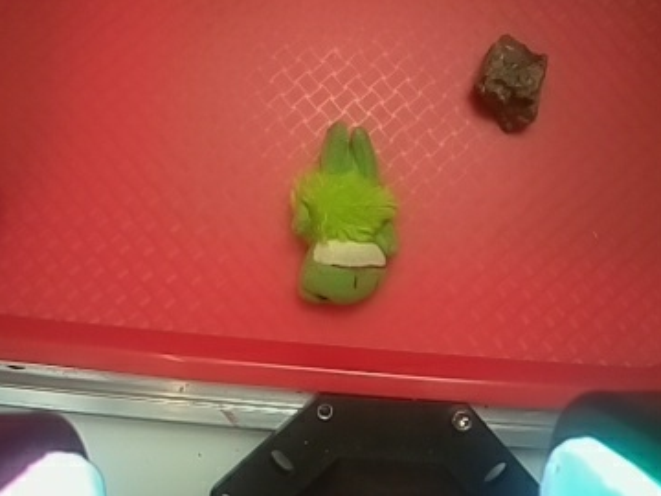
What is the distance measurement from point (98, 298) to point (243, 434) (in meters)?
0.096

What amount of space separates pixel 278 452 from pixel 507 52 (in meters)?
0.211

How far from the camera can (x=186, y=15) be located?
292 mm

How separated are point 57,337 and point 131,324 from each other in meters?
0.034

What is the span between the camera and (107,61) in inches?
11.43

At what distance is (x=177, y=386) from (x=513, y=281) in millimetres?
169

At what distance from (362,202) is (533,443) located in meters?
0.142

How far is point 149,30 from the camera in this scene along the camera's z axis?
0.956 feet

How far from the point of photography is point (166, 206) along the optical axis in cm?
29.1

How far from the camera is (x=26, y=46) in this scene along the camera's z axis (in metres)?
0.290

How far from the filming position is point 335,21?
29.5cm

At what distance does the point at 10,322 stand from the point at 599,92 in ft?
1.019

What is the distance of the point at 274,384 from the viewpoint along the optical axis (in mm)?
281

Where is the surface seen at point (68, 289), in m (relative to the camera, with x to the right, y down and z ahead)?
(-0.127, 0.020, 0.289)

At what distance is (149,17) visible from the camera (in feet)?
0.956

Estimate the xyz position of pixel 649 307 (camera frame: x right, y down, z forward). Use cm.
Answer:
(15.6, 2.9, 29.8)

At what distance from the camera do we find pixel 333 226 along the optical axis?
0.266 m

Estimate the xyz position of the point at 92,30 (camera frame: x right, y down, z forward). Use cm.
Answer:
(-11.8, -10.8, 29.1)
